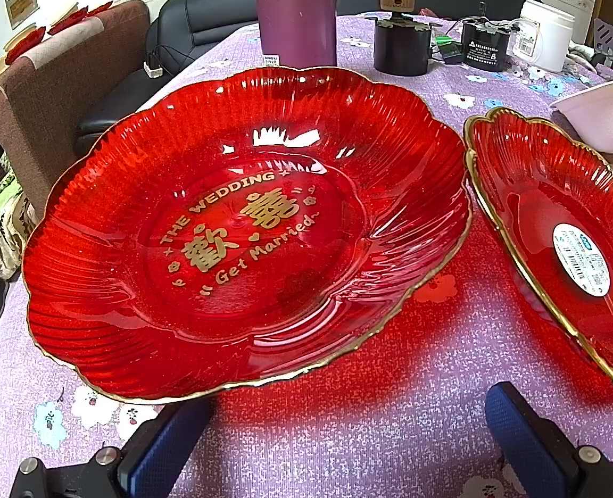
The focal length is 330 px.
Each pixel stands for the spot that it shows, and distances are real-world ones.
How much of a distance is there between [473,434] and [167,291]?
0.465ft

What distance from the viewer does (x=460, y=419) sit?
0.095 meters

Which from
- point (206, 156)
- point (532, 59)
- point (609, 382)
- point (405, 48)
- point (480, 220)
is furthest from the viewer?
point (532, 59)

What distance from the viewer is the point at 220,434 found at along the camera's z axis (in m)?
0.101

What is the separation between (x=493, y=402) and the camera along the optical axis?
9.0 cm

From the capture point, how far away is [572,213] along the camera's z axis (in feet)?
0.460

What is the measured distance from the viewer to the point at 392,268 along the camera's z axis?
0.125 metres

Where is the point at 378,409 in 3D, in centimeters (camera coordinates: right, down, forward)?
(2.4, 5.6, 10.2)

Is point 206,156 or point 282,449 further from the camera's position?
point 206,156

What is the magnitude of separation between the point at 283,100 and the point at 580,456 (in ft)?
0.718

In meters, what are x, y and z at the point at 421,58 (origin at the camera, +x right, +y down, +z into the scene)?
(0.108, -0.198, 0.277)

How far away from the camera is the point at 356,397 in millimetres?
106

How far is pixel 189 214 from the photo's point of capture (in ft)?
0.578

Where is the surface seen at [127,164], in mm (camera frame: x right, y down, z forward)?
(-110, -54, 174)

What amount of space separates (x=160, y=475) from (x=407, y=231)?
0.130 meters

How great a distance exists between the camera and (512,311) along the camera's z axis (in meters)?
0.119

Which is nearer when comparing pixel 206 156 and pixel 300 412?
pixel 300 412

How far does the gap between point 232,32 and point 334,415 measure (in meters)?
1.503

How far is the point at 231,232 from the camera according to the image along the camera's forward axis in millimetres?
163

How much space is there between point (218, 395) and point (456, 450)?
0.293ft

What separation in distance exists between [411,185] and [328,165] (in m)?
0.054

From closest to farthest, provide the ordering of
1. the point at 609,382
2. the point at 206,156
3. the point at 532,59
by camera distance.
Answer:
1. the point at 609,382
2. the point at 206,156
3. the point at 532,59

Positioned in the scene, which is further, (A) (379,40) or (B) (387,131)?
(A) (379,40)
